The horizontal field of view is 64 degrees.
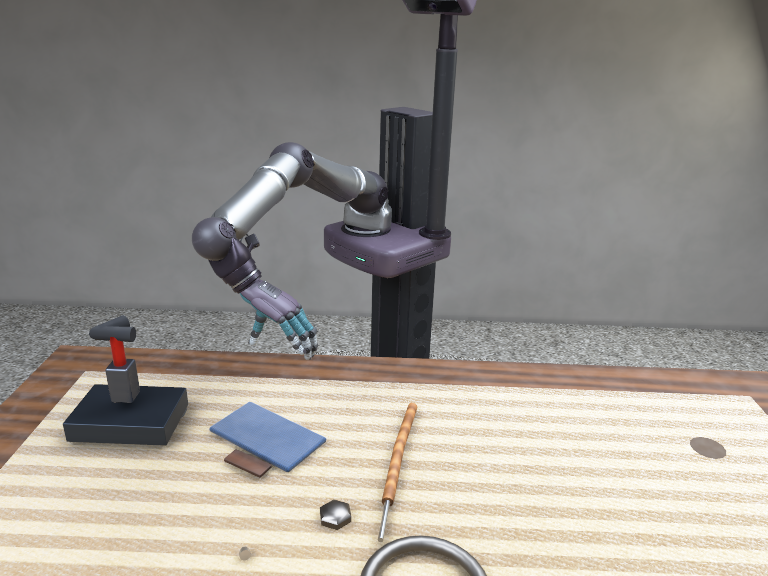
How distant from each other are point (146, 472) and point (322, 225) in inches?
82.71

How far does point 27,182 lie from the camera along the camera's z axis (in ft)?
10.146

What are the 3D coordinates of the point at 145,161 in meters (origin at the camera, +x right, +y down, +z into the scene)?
(-1.174, -0.623, 3.033)

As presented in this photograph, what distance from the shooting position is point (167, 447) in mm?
1228

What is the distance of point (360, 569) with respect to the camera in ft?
3.200

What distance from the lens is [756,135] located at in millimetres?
2909

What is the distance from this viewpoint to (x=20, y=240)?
3.224 m

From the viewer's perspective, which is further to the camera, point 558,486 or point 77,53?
point 77,53

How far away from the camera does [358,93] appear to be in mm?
2875

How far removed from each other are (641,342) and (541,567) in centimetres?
245.3

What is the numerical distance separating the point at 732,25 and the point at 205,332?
2.847 metres

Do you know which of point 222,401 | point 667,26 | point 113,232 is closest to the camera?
point 222,401

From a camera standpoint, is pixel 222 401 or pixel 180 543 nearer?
pixel 180 543

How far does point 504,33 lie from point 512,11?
0.094m

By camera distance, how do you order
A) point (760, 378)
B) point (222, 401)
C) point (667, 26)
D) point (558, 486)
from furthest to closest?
point (667, 26) → point (760, 378) → point (222, 401) → point (558, 486)

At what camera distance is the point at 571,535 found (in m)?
1.051

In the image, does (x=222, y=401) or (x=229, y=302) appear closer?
(x=222, y=401)

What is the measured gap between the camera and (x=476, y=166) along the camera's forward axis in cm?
300.3

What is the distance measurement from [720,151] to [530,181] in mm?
902

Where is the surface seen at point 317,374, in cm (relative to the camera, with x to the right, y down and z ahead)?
(-16.3, 21.2, 150.7)

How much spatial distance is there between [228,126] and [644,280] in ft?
7.393

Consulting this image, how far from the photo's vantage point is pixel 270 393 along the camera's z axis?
1.407 m

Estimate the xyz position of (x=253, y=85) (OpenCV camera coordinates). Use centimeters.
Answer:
(-60.8, -94.4, 287.1)
